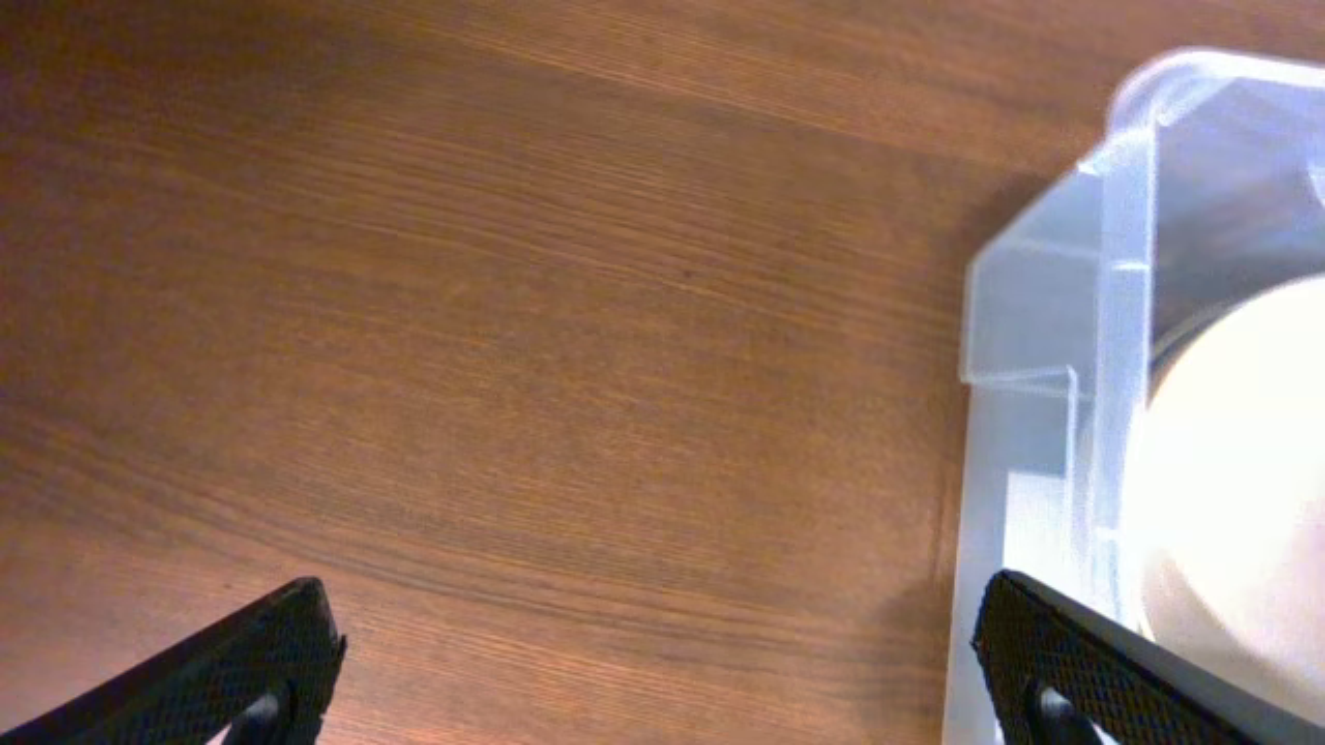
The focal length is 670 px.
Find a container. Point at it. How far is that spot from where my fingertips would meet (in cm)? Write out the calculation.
Where the fingertips would meet: at (659, 612), depth: about 9.5 cm
Container: at (1174, 226), depth: about 29.8 cm
Forward = object depth - fingertip depth = 29.8 - 9.5 = 20.3 cm
Right of the fingertips: about 22.9 cm
Down from the fingertips: about -10.0 cm
Straight-line distance = sqrt(forward^2 + right^2 + down^2) = sqrt(20.3^2 + 22.9^2 + (-10.0)^2) = 32.2 cm
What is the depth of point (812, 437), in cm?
33.0
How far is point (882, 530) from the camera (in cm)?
32.5
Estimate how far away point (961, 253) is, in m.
0.347
